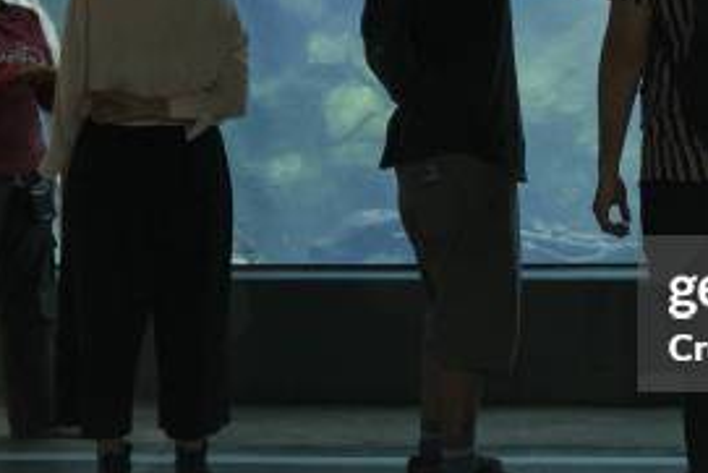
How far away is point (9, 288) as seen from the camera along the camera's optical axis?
579cm

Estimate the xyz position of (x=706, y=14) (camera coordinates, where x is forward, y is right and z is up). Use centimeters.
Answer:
(381, 76, 48)

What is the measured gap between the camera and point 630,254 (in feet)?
20.9

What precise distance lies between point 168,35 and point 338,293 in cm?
186

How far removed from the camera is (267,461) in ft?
17.8

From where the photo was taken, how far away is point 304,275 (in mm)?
6379

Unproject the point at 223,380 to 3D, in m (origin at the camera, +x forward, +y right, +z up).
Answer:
(4.88, -0.35, -0.38)

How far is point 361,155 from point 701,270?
2545 millimetres

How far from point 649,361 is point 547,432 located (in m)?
0.51

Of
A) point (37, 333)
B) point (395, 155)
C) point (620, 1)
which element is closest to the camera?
point (620, 1)

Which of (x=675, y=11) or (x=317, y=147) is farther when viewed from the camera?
(x=317, y=147)

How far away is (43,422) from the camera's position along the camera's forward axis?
231 inches

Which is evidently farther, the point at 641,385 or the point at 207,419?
the point at 641,385

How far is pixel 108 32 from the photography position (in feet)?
15.1

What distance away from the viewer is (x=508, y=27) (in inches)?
183

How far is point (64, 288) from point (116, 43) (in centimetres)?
67

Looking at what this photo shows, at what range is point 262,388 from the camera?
631cm

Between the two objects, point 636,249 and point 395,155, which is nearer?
point 395,155

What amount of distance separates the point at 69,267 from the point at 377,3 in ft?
3.47

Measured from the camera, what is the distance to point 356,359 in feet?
20.6

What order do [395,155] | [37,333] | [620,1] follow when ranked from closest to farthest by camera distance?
[620,1] < [395,155] < [37,333]

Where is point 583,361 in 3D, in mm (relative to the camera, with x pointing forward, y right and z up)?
(6190, 795, -435)

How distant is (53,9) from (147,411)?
158cm
